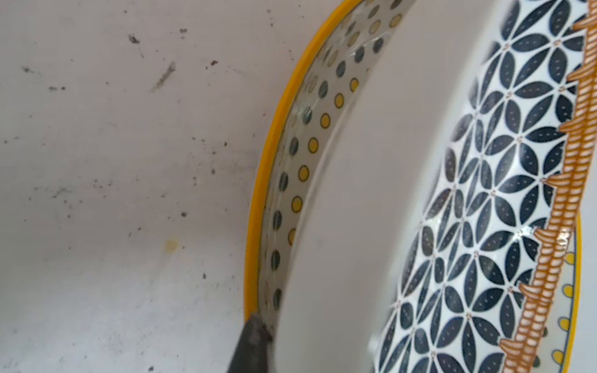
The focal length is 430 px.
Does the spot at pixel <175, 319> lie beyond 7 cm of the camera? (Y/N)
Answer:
Y
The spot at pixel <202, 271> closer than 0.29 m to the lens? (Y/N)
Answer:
Y
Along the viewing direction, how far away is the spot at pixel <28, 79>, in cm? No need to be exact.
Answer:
11 cm
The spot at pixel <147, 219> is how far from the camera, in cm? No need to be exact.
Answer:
14 cm
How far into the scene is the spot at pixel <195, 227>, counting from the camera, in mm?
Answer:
145 mm
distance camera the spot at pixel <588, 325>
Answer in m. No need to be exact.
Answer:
0.34 m
